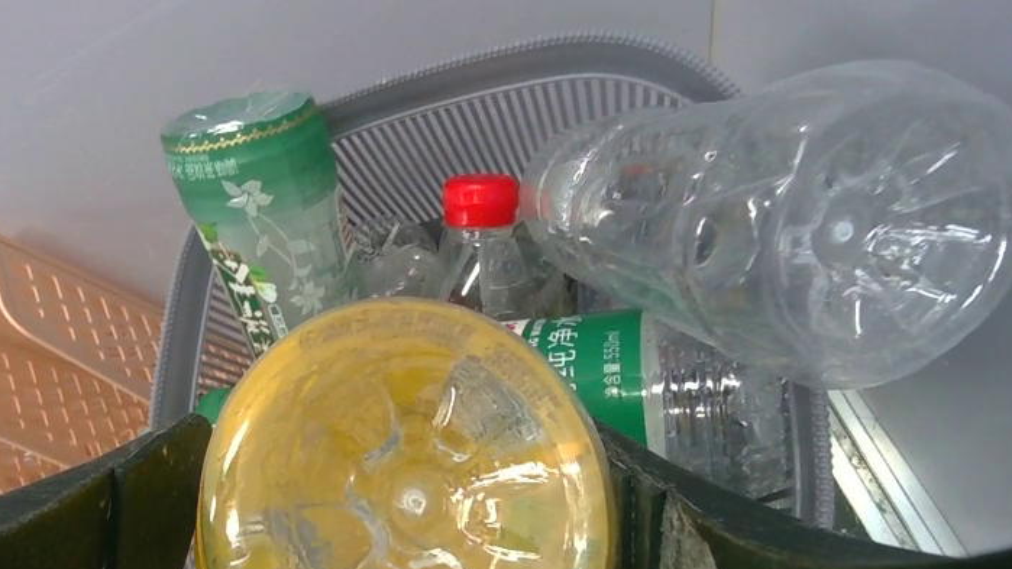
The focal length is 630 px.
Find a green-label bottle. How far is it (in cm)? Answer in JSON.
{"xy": [258, 203], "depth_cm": 23.3}
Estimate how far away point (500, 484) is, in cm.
10.3
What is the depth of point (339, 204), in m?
0.260
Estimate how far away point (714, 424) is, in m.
0.184
